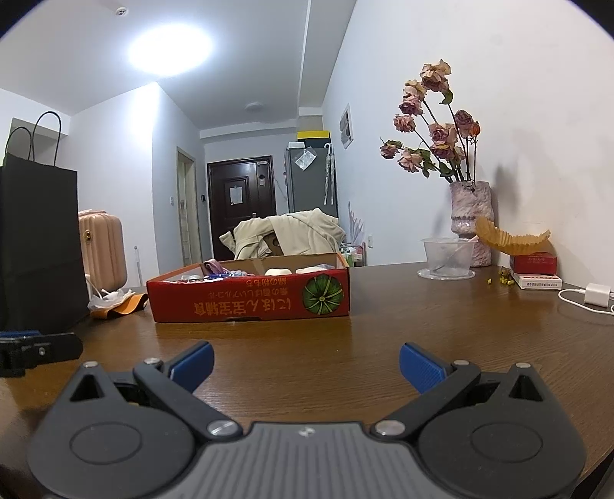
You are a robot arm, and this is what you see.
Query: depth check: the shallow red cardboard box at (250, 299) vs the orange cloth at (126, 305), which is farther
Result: orange cloth
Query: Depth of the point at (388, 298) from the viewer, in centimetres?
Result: 49.1
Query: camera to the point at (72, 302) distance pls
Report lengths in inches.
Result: 17.2
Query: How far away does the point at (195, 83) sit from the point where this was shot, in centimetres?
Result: 266.4
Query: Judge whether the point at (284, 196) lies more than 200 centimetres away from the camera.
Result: Yes
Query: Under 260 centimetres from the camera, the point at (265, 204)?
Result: No
